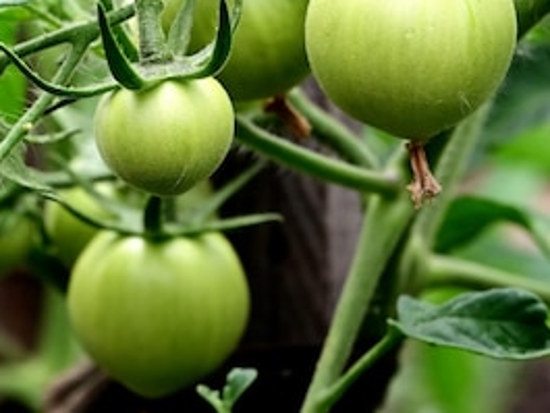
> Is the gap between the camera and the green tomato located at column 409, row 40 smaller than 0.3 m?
No.
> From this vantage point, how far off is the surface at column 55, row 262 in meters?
0.755 m.
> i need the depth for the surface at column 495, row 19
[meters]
0.543 m.
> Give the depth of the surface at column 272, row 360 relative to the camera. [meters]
0.762 m.
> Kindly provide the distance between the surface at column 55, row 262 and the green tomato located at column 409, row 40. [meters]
0.256 m.
